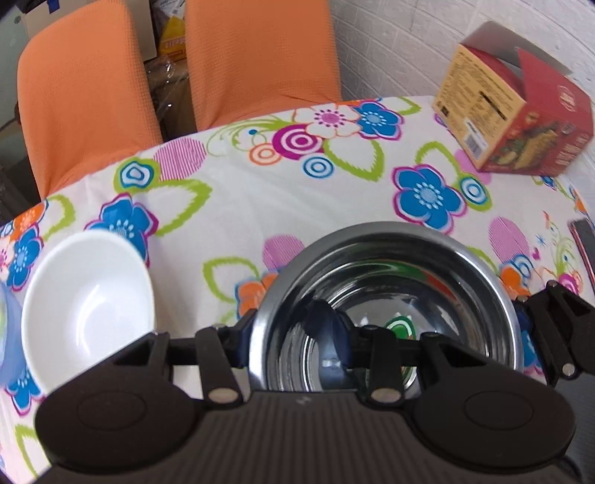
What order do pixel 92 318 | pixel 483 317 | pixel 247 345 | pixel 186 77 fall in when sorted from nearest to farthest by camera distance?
pixel 247 345
pixel 483 317
pixel 92 318
pixel 186 77

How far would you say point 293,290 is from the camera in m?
0.125

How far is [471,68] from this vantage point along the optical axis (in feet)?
0.736

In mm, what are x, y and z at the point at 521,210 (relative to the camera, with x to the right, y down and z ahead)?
(254, -44, 254)

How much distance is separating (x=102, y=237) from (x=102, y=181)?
121 mm

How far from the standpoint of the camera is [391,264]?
149 mm

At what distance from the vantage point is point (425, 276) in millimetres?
150

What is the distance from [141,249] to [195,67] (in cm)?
52.0

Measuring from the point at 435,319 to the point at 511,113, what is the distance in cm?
21.9

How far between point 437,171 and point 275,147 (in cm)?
16.7

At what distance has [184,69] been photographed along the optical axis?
0.678m

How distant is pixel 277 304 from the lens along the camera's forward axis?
119 mm

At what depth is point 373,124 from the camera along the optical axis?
0.282m

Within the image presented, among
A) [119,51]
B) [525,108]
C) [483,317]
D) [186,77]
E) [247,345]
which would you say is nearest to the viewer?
[247,345]

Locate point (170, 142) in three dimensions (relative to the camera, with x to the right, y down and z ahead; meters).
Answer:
(-0.141, -0.107, 0.244)

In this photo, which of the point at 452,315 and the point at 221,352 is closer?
the point at 221,352

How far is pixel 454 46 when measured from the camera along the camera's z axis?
403 millimetres

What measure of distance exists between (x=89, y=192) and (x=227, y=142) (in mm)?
151

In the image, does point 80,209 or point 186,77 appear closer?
point 80,209

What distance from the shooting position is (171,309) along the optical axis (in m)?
0.172

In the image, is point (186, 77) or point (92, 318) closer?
point (92, 318)

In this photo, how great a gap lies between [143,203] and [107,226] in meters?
0.040

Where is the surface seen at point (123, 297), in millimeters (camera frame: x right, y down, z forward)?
(-135, 37, 169)
